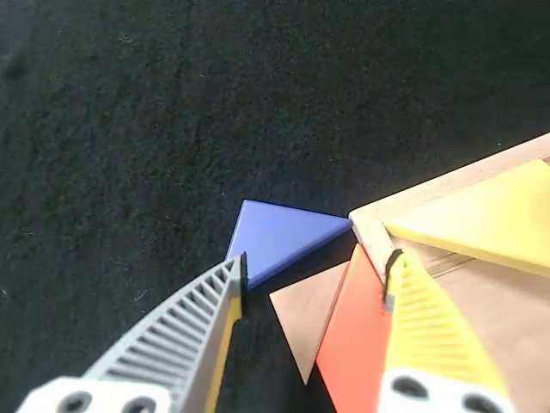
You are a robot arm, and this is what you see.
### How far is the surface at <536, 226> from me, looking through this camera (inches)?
Around 5.8 in.

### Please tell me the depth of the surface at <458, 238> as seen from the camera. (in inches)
Around 5.8 in.

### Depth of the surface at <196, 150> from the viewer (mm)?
Around 201 mm.

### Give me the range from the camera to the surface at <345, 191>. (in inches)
Around 7.1 in.

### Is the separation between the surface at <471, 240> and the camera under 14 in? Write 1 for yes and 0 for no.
1

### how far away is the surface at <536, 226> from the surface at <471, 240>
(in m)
Around 0.025 m.

